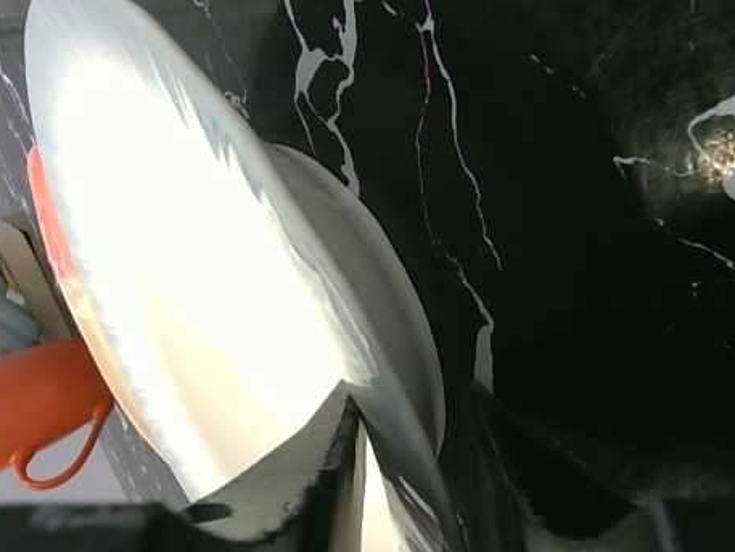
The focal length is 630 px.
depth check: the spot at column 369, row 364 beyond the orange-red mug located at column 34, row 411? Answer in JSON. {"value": false}
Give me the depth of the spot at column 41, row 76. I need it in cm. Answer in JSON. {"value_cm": 18.7}
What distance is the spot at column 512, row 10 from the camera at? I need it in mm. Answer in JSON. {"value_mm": 103}
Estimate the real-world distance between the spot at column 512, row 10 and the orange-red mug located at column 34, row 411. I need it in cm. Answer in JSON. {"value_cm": 50.3}
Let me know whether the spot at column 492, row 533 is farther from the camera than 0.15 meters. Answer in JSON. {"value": false}
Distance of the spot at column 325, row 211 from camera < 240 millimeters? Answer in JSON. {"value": true}
